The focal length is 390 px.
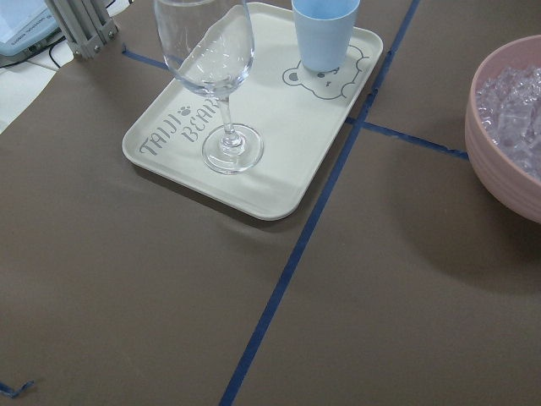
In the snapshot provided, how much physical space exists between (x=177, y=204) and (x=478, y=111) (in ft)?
1.027

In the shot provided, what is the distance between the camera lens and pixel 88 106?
50.3 cm

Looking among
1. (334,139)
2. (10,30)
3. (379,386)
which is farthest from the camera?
(10,30)

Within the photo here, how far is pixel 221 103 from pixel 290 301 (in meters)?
0.201

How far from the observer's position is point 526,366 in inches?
12.73

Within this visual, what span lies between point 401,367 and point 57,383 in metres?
0.297

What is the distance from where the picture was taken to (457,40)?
1.702ft

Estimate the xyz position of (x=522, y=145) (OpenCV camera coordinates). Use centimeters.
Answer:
(22.9, -5.4, 35.6)

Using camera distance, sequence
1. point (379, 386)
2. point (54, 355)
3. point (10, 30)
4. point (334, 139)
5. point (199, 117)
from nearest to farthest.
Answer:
1. point (379, 386)
2. point (54, 355)
3. point (334, 139)
4. point (199, 117)
5. point (10, 30)

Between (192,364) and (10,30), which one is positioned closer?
(192,364)

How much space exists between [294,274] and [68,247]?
0.772ft

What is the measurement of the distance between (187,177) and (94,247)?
120 mm

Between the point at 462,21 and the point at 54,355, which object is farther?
the point at 462,21

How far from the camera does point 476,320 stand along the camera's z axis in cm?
34.4

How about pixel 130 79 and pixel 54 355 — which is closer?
pixel 54 355

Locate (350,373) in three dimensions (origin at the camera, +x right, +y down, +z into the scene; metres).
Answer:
(0.067, 0.141, 0.330)

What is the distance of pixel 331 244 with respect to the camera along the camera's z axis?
38.9 centimetres

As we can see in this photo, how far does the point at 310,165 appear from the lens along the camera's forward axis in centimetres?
43.5

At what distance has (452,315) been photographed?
0.348m

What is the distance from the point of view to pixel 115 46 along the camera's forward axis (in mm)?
559

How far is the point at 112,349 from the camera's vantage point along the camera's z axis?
1.156 feet

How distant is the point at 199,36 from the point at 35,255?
0.280 meters

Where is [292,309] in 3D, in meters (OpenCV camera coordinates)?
(0.020, 0.096, 0.360)
